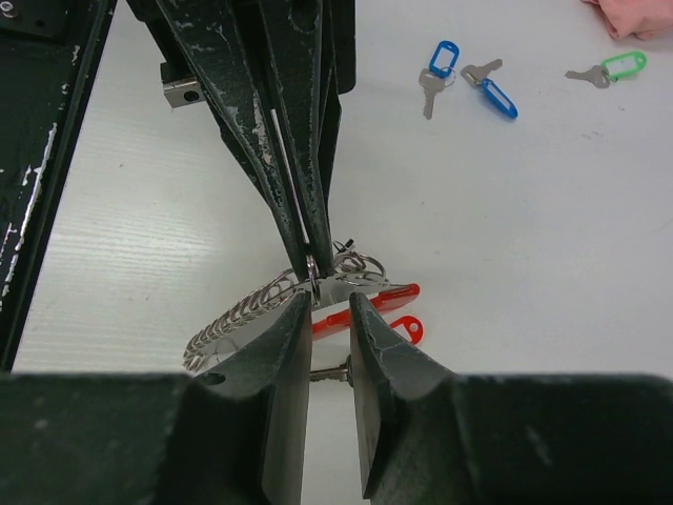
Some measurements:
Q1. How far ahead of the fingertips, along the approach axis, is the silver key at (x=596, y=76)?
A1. 33.4 cm

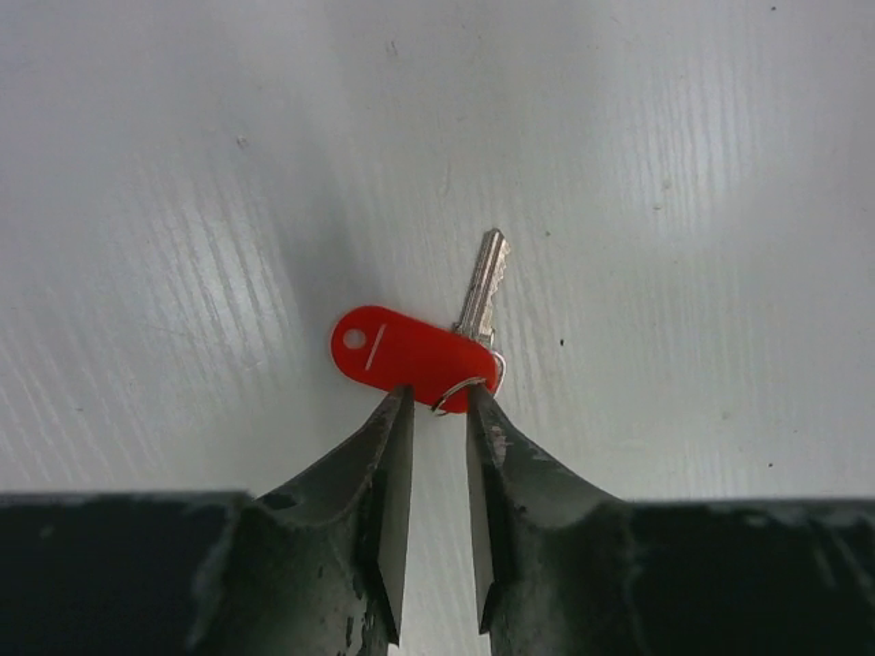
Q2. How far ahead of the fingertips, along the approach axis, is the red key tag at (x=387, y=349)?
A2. 0.9 cm

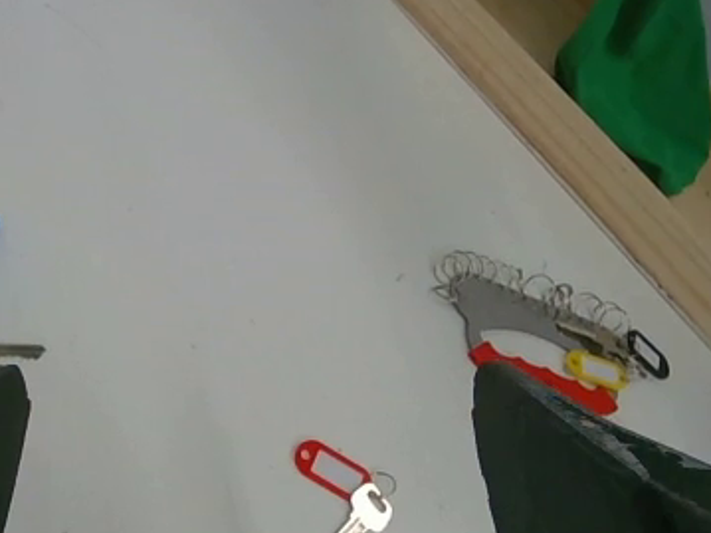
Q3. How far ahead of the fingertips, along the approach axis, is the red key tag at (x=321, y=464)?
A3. 11.4 cm

